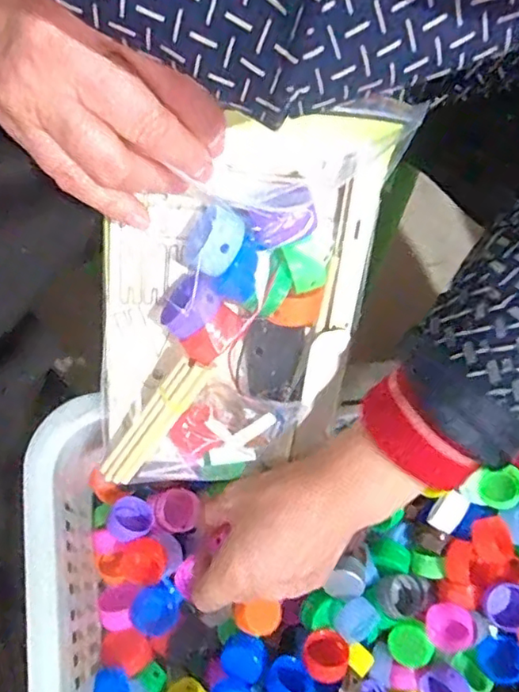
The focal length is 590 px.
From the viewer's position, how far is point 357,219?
12.33 inches

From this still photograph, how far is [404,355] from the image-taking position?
0.32 meters

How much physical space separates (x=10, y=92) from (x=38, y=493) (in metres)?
0.21

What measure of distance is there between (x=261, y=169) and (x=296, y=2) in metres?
0.13

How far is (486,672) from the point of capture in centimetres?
42.8

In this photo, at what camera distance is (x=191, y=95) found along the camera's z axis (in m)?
0.25

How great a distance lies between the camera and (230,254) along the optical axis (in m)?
0.29

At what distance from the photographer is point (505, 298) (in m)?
0.28

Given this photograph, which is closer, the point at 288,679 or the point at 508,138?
the point at 288,679

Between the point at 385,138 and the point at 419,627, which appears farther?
the point at 419,627

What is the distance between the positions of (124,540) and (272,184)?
0.27 meters

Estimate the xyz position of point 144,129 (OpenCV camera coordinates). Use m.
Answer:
(-0.046, -0.086, 0.242)

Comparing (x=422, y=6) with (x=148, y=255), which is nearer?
(x=422, y=6)

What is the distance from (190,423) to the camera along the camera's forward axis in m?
0.35

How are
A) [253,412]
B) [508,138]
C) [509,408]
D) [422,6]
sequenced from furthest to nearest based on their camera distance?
1. [508,138]
2. [253,412]
3. [509,408]
4. [422,6]

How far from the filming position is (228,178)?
30.2cm

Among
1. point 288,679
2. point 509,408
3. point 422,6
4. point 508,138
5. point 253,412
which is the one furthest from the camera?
point 508,138

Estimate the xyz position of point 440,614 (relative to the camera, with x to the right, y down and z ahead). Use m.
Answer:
(0.134, 0.199, 0.434)

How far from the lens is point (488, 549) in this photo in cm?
43.0

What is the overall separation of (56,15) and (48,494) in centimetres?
24.0

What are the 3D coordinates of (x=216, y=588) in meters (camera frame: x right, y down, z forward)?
(-0.027, 0.150, 0.356)

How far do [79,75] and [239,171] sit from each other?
9.5cm

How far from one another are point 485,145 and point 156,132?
0.37 metres
